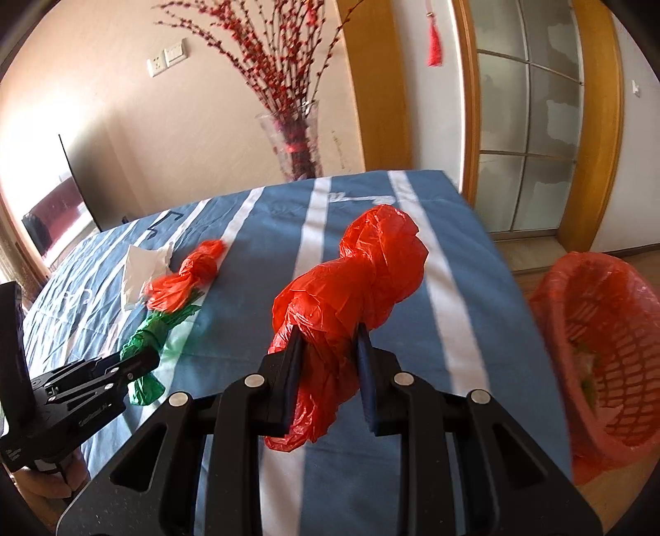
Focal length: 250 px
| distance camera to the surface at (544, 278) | 23cm |
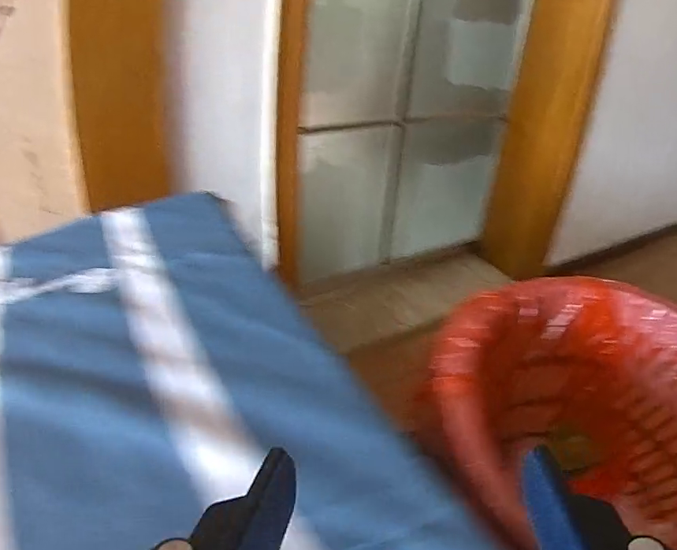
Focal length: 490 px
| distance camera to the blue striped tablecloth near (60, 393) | 24cm |
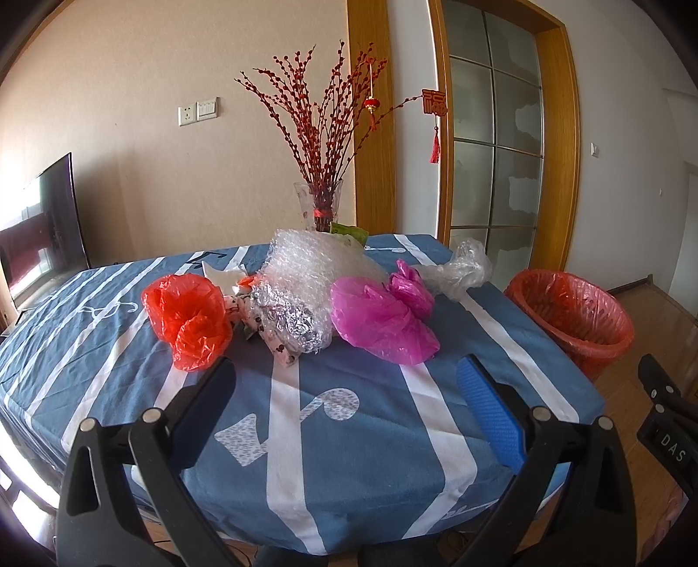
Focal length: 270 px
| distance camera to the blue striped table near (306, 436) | 20cm |
